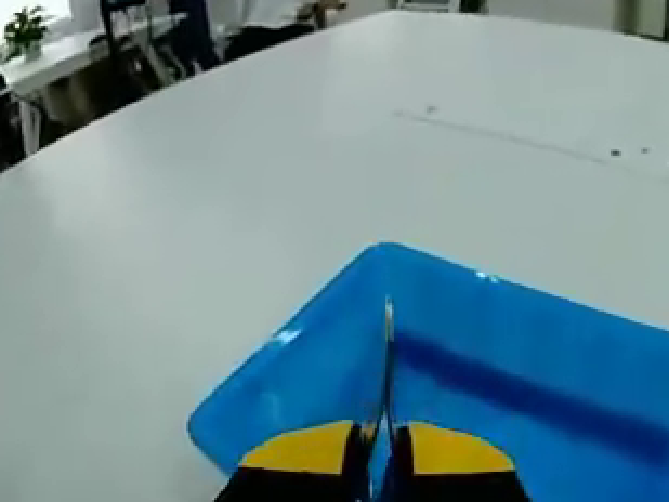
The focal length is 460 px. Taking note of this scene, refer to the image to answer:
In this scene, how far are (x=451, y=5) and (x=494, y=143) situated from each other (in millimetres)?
2441

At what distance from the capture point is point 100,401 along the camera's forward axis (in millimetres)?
218

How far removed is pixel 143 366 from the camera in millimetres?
237

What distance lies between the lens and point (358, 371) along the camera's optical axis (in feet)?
0.689

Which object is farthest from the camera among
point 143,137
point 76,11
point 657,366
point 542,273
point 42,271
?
point 76,11

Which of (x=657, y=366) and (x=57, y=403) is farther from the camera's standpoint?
(x=57, y=403)

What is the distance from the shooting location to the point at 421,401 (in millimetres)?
195

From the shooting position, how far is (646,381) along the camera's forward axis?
0.147 meters

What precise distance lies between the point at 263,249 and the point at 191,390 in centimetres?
11.6

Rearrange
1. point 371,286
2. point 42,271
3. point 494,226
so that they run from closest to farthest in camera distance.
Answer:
point 371,286, point 494,226, point 42,271

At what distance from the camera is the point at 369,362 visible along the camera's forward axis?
0.702 ft

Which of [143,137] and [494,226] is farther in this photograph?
[143,137]

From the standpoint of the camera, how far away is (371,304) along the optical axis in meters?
0.209

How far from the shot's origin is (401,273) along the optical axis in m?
0.203

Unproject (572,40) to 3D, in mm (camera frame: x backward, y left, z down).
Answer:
(-655, -412, -361)

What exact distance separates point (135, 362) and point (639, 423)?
256 millimetres

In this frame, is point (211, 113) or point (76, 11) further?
point (76, 11)

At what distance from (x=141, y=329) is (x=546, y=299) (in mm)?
223

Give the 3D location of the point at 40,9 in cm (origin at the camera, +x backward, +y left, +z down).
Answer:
(-222.7, 198.1, -148.4)

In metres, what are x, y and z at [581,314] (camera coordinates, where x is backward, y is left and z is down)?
(-0.156, -0.093, 0.027)

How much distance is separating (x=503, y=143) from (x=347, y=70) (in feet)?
1.026

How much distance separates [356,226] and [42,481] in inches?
10.07

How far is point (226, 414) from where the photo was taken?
151mm
